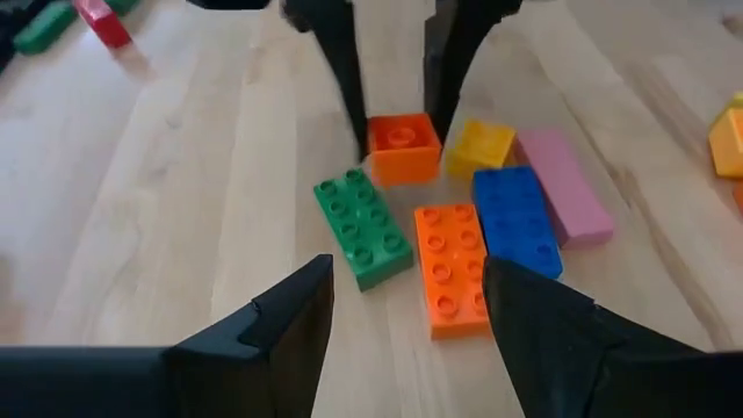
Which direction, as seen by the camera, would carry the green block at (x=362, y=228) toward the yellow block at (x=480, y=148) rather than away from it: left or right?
Right
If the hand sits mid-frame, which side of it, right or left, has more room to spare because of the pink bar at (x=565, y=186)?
Left
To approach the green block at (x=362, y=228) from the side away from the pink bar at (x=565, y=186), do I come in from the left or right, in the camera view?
Left
